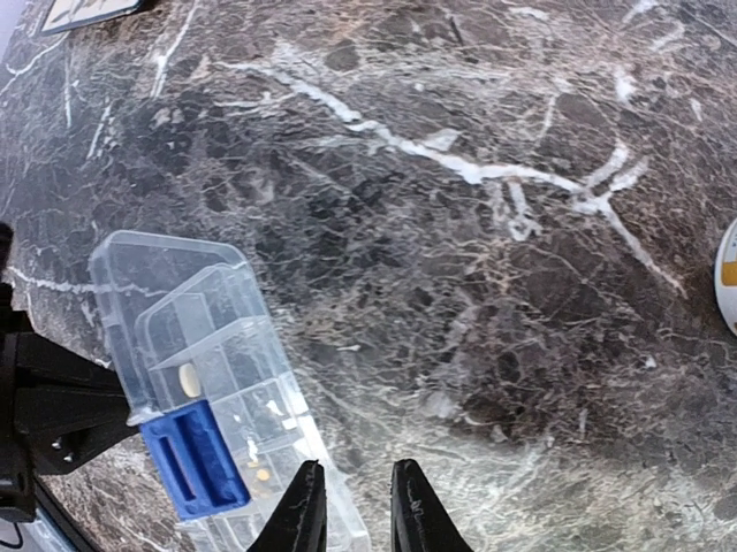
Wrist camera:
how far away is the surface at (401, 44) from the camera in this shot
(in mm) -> About 142 mm.
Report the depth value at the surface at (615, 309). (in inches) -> About 4.5 in.
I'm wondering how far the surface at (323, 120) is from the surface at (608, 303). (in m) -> About 0.129 m.
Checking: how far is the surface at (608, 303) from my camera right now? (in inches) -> About 4.5 in.
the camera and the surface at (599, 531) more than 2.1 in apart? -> Yes.
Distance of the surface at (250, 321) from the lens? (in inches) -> About 6.2 in.
